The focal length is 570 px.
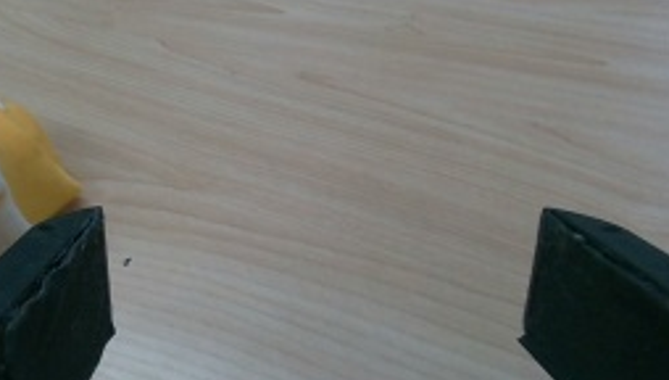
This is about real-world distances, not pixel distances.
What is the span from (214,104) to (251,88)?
2.1 cm

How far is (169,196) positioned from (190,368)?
82 mm

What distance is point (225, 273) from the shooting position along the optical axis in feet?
0.718

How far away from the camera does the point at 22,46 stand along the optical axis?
330mm

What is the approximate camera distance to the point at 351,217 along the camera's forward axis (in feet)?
0.777

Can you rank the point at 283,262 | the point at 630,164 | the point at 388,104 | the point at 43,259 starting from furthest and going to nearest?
the point at 388,104 → the point at 630,164 → the point at 283,262 → the point at 43,259

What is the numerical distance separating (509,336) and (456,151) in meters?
0.090

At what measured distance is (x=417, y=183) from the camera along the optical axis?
249mm

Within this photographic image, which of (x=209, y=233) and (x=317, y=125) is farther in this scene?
(x=317, y=125)

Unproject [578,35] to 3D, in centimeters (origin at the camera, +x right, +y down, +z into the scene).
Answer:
(12.6, -8.1, 31.8)

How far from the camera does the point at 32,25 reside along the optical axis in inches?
13.57

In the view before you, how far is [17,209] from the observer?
8.08 inches

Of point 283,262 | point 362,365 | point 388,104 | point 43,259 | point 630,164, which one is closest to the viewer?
point 43,259

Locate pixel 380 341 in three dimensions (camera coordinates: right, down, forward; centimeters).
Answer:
(1.5, 5.2, 19.9)

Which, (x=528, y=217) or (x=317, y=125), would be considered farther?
(x=317, y=125)

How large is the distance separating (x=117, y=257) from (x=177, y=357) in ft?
0.179

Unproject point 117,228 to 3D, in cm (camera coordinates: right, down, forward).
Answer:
(-9.3, 1.6, 23.5)

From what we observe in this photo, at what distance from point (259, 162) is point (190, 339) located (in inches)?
3.55

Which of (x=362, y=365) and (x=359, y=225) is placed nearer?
(x=362, y=365)

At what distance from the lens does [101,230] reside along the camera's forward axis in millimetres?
92

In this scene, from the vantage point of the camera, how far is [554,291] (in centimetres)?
9.3

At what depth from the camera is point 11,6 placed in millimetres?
362

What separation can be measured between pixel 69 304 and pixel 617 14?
33.5cm
